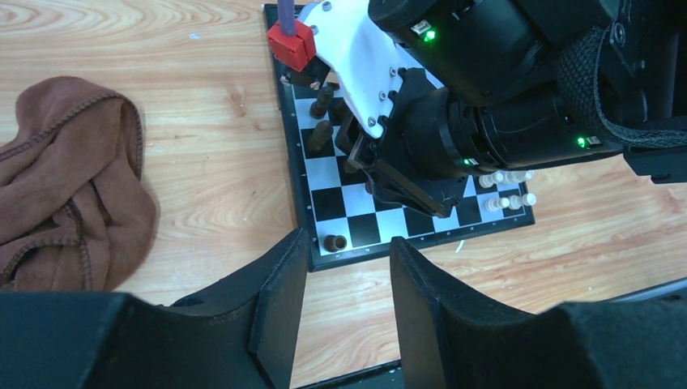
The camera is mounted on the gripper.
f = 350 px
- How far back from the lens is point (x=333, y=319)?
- Around 348 millimetres
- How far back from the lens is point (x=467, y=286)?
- Around 88 millimetres
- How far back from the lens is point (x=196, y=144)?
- Around 334 millimetres
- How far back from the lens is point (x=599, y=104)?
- Around 121 millimetres
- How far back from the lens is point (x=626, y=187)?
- Around 504 millimetres
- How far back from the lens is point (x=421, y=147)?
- Around 208 millimetres
